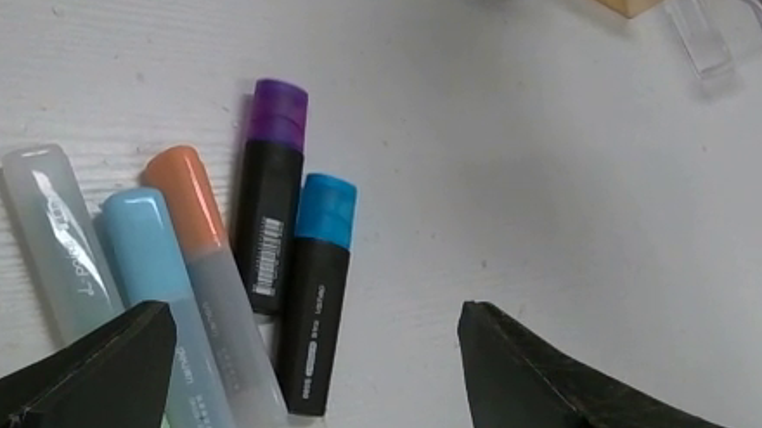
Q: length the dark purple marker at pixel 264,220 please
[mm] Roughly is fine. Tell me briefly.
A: Roughly 103 millimetres at its longest.
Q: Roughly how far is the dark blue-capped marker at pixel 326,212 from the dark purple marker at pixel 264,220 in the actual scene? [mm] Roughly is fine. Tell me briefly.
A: Looks like 30 millimetres.
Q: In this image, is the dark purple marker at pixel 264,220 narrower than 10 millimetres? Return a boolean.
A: False
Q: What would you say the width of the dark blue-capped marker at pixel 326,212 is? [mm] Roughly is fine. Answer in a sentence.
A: It measures about 24 millimetres.
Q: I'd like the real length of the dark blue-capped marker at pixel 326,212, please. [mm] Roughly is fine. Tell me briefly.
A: Around 103 millimetres long.
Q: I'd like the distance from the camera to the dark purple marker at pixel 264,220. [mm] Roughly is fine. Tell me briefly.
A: About 287 millimetres from the camera.
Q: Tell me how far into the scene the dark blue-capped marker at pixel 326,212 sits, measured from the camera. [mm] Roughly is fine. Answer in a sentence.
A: I'd say 300 millimetres.
